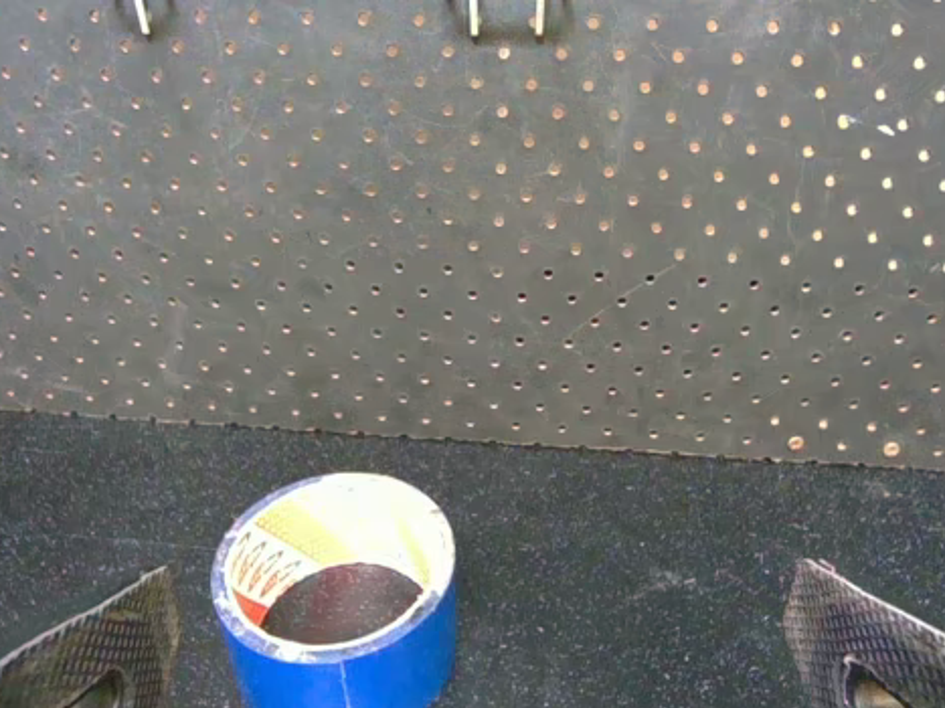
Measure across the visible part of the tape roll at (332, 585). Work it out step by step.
Actual span ≈ 8.1 cm
Edges: (215, 600), (454, 600)
Apparent span = 454 - 215 = 239 px
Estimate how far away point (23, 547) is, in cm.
31.3
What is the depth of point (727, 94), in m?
0.29
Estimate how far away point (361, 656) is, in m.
0.21
